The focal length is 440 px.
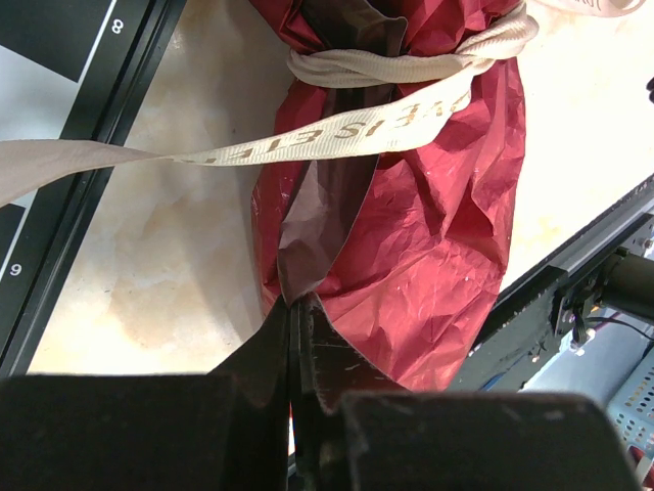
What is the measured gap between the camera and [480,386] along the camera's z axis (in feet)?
0.115

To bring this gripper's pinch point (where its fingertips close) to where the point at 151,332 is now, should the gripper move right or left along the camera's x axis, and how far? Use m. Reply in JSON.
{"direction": "left", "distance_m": 0.061}

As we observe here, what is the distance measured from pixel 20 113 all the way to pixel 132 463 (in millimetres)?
108

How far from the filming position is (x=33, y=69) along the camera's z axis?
0.334ft

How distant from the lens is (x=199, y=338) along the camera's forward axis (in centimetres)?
19.0

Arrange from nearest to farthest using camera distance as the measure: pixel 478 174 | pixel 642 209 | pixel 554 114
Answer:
pixel 478 174
pixel 554 114
pixel 642 209

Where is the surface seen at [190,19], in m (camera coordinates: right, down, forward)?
(-0.044, -0.073, 0.139)

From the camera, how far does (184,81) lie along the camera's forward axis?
145mm

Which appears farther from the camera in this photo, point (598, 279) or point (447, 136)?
point (598, 279)

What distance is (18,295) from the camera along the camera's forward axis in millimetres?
118

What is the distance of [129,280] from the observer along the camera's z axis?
160 millimetres

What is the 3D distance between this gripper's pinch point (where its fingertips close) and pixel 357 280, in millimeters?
23

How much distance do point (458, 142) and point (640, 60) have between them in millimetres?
344

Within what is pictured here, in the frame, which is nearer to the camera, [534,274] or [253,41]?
[253,41]

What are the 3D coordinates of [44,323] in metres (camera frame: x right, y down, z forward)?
(-0.085, 0.023, 0.126)

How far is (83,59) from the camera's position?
0.355 feet

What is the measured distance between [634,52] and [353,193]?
0.358 metres

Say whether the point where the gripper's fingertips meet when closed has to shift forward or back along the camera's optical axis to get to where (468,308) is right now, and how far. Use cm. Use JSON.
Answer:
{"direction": "forward", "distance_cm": 3.2}

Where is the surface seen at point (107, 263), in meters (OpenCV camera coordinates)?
(-0.078, 0.006, 0.152)

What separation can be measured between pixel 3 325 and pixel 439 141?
13.5cm

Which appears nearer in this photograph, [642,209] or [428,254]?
[428,254]

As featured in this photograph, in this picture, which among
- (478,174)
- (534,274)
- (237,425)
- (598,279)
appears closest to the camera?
(237,425)

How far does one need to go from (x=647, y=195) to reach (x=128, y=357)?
22.37 inches

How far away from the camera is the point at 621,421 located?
2.500ft

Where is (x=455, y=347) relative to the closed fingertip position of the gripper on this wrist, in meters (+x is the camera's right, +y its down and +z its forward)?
(0.062, 0.023, 0.037)

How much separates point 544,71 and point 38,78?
286 millimetres

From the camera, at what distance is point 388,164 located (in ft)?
0.421
